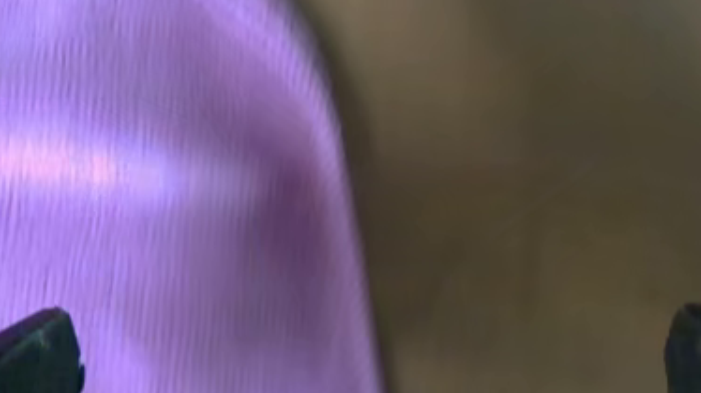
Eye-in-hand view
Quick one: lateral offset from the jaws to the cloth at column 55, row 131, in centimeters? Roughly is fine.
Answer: 8 to the left
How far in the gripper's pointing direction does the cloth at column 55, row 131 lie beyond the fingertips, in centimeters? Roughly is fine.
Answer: 7
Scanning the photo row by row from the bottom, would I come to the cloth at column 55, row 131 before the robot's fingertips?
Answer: no
